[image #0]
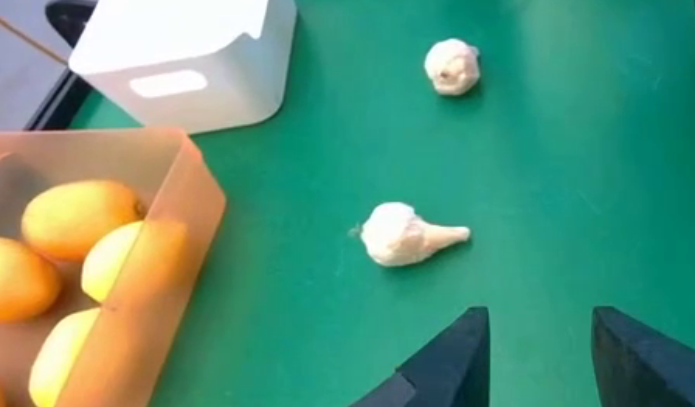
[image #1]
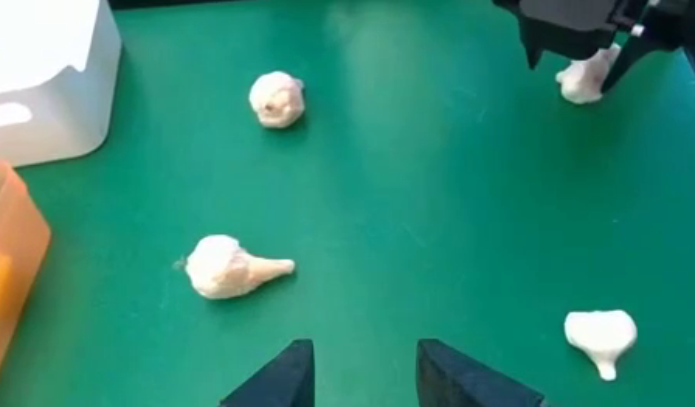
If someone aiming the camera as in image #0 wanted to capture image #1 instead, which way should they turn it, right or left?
Right
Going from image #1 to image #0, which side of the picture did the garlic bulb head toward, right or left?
Right
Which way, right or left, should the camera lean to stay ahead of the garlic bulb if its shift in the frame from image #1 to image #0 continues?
Right
